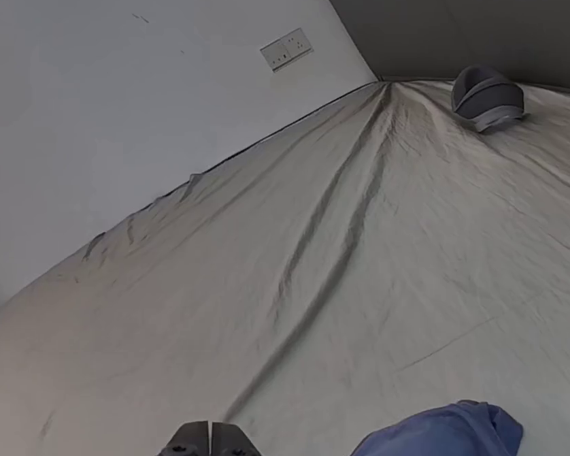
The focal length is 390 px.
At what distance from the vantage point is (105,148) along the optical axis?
4.640ft

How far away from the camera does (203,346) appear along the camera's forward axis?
1.494 feet

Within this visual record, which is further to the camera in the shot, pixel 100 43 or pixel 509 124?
pixel 100 43

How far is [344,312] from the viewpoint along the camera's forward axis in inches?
15.22

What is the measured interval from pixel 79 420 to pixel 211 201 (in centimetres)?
69.9

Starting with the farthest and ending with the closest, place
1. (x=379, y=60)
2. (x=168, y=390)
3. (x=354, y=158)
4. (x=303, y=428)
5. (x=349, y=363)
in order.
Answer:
(x=379, y=60) → (x=354, y=158) → (x=168, y=390) → (x=349, y=363) → (x=303, y=428)

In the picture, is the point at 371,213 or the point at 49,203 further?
the point at 49,203

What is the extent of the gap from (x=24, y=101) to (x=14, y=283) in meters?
0.898

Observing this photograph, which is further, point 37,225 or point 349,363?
point 37,225

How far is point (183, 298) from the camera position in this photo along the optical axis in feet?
1.968

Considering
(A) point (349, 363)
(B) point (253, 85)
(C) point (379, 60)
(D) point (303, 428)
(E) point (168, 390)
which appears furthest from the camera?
(B) point (253, 85)

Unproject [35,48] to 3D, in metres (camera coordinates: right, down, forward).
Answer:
(-0.951, -0.753, 1.223)

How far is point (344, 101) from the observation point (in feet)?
4.332

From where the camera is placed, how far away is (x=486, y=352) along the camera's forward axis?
10.33 inches

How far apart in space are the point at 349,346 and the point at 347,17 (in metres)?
1.263

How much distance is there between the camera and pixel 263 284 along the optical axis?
0.516 meters

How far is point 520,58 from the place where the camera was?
1.867ft

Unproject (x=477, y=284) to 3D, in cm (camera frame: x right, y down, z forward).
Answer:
(17.5, 4.6, 32.5)

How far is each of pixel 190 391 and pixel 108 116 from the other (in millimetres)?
1303

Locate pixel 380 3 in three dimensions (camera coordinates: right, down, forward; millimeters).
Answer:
(286, -618, 955)

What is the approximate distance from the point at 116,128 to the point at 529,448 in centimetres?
154.7

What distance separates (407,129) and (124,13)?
1149 mm

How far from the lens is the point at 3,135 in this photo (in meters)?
1.317
